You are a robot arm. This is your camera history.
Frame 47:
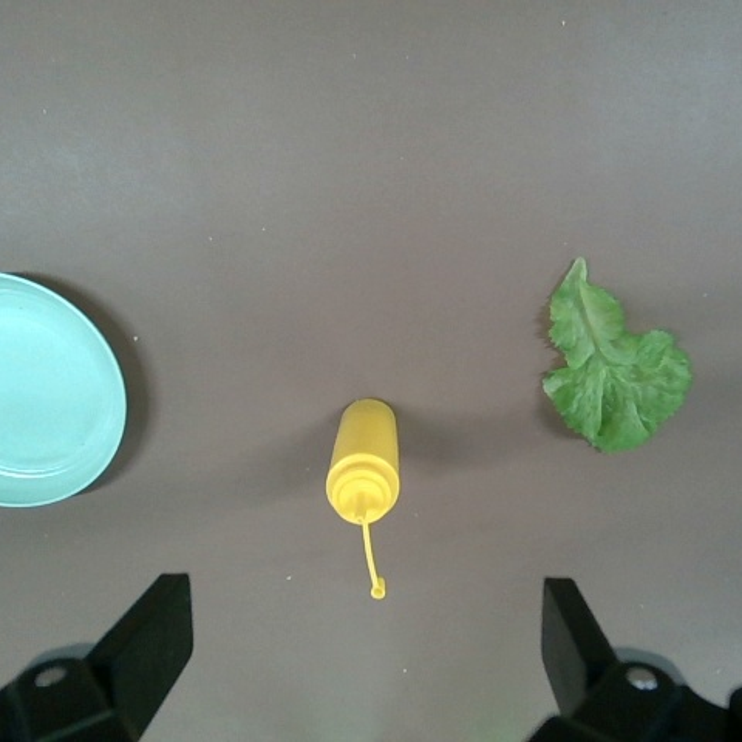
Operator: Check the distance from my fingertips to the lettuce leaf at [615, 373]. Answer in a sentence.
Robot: From the fingertips, the distance to the lettuce leaf at [615, 373] comes to 39.6 cm.
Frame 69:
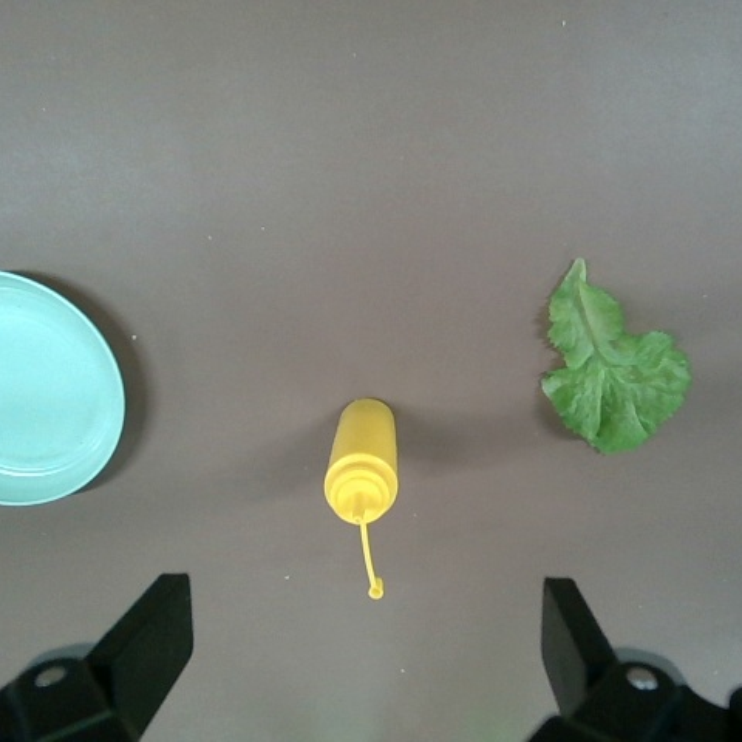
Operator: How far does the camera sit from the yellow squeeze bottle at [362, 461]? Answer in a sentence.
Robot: The picture puts the yellow squeeze bottle at [362, 461] at a depth of 38.3 cm.
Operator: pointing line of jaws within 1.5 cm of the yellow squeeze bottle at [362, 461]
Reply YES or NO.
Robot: NO
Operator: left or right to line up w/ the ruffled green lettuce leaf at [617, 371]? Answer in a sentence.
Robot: For alignment with the ruffled green lettuce leaf at [617, 371], the direction of travel is right.
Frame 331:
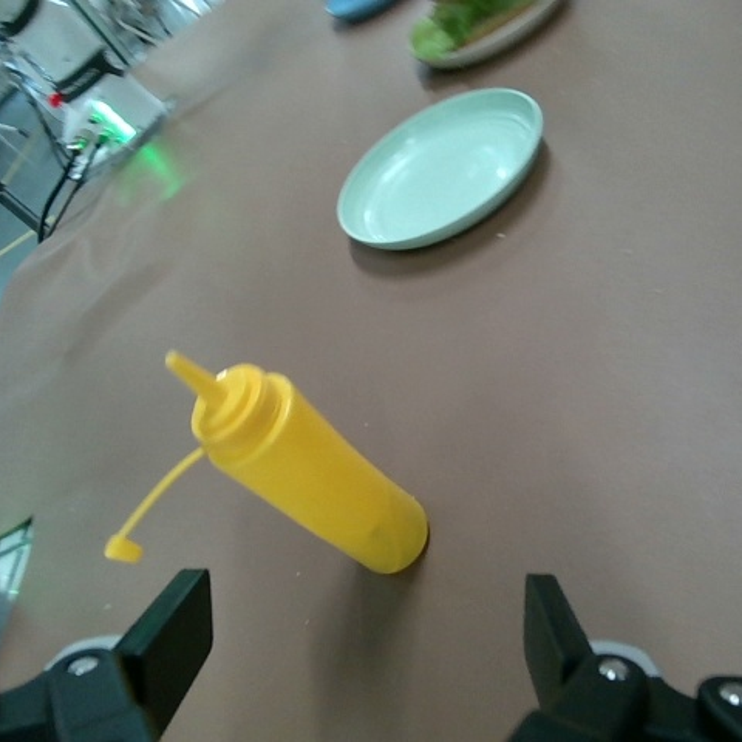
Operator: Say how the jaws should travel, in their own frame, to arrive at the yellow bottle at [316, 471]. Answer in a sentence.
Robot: The TCP reaches the yellow bottle at [316, 471] after a tool-frame translation of 3.1 cm to the left, 0.3 cm up and 10.7 cm forward.
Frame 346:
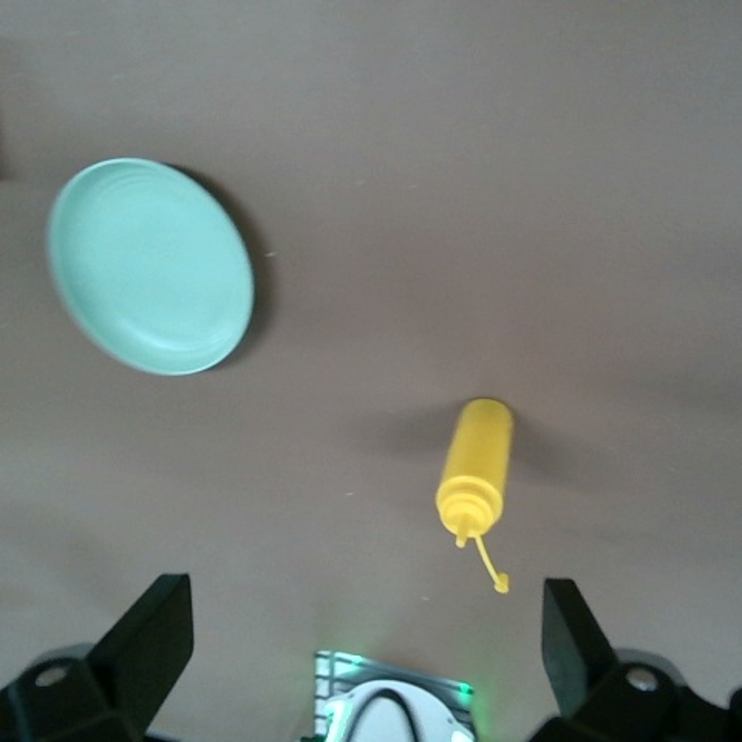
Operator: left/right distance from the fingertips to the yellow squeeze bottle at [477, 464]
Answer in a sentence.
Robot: The left-right offset of the yellow squeeze bottle at [477, 464] with respect to the end effector is 6.0 cm to the right.
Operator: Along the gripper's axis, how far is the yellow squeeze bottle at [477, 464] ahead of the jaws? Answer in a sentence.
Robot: Measured along the approach axis, the fingertips are short of the yellow squeeze bottle at [477, 464] by 26.5 cm.
